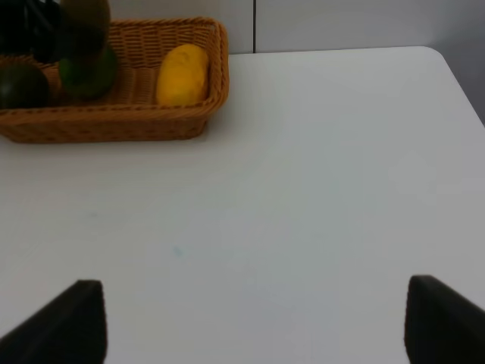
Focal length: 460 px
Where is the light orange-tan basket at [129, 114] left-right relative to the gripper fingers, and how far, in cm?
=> 12.0 cm left to line up with the light orange-tan basket at [129, 114].
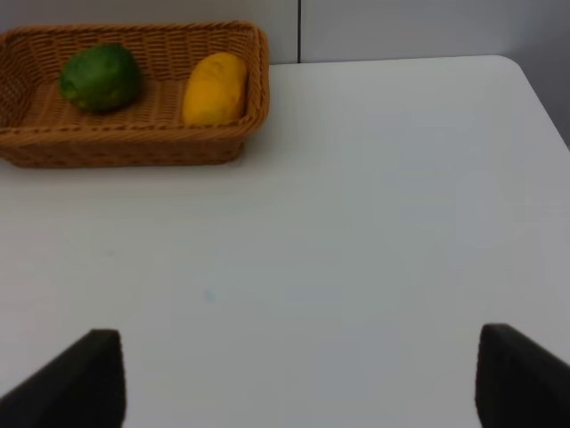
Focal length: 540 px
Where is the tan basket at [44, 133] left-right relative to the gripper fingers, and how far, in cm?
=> 21.4 cm left to line up with the tan basket at [44, 133].
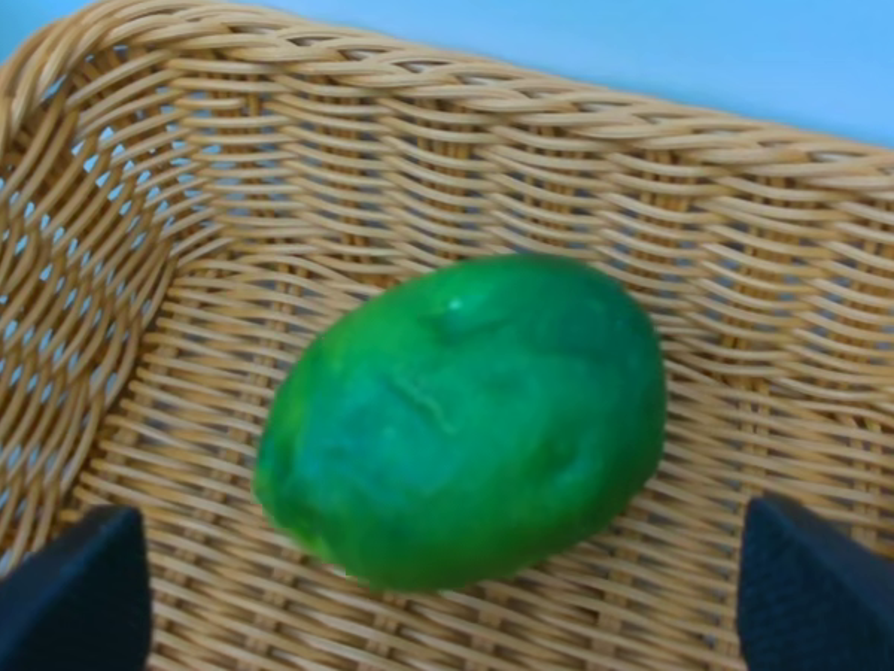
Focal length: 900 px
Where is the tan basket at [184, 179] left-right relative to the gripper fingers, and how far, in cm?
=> 6.3 cm left to line up with the tan basket at [184, 179].
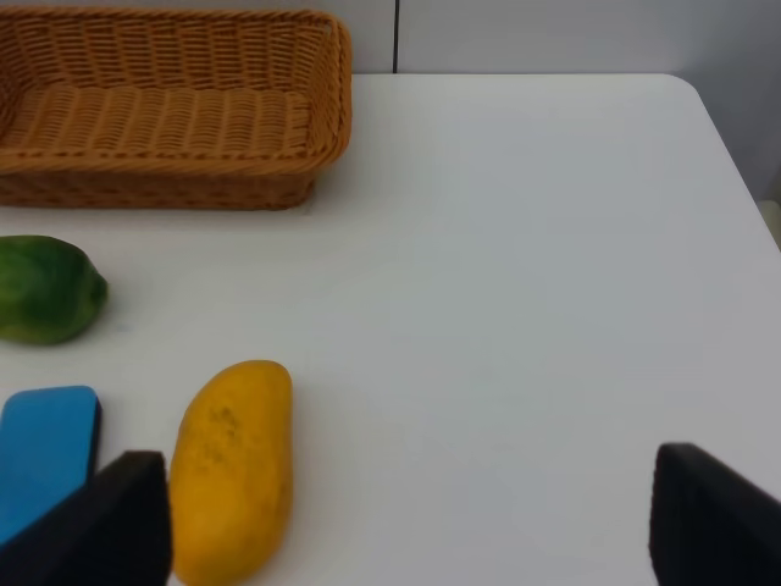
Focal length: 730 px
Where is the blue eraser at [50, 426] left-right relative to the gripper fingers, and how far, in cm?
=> 18.7 cm left to line up with the blue eraser at [50, 426].
